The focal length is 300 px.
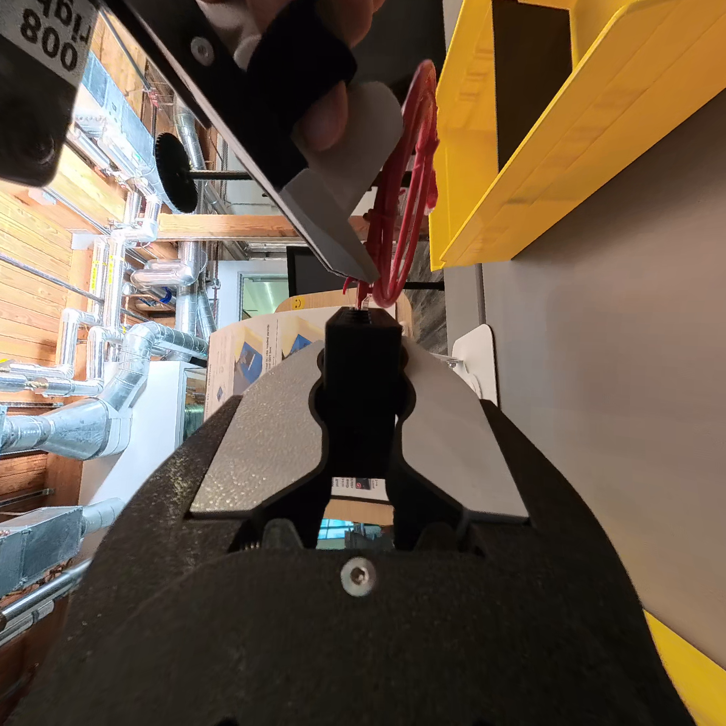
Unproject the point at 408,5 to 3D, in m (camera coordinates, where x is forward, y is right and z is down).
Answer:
(1.048, 0.156, -1.229)

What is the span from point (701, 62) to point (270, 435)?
27.0 centimetres

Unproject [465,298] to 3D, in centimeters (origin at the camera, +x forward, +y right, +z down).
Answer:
(54.7, 18.4, -11.5)

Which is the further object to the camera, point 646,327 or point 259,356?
point 259,356

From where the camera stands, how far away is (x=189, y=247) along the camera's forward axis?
3.117 m

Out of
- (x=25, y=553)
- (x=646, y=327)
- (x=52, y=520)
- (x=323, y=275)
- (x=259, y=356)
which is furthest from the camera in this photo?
(x=52, y=520)

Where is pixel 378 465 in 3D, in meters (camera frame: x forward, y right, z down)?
(0.102, 0.005, 0.034)

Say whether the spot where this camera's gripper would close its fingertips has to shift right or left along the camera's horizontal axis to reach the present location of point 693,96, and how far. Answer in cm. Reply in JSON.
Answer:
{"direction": "right", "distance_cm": 19.1}

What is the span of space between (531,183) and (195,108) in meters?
0.233

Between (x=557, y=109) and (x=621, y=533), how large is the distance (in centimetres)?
30.1

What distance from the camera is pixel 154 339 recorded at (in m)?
2.667

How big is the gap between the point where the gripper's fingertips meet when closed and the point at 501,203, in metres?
0.210

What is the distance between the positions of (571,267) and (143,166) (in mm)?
3418

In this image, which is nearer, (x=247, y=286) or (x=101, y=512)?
(x=101, y=512)

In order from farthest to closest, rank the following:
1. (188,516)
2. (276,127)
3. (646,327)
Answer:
(646,327) > (276,127) > (188,516)

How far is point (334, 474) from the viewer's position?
0.103 m

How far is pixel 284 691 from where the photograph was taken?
0.126 ft

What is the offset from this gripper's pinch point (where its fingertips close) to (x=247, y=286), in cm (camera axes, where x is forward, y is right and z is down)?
(428.3, -167.8, -110.4)

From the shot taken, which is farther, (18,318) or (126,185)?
(126,185)

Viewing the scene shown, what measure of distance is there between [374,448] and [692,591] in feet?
0.823

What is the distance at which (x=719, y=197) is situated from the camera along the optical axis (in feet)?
0.580

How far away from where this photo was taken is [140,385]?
2.588 meters

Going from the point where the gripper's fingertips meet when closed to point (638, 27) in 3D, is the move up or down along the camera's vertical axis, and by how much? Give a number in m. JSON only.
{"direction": "up", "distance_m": 0.139}

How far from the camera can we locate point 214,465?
72mm

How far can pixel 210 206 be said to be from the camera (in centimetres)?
359.4

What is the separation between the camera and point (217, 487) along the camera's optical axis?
67mm

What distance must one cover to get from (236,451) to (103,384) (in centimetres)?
327.3
